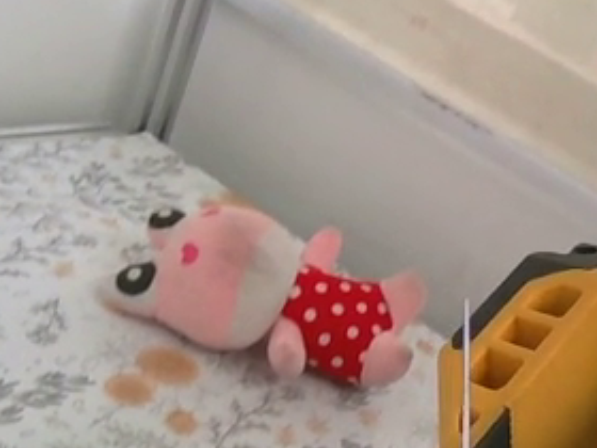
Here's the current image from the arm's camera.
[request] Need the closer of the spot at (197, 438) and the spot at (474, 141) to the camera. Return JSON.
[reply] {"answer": "spot at (197, 438)"}
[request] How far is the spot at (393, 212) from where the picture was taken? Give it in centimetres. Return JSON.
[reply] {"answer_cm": 86.5}
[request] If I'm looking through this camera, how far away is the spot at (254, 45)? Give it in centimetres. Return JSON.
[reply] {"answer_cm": 92.5}
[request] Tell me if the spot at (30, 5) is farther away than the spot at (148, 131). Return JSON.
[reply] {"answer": false}
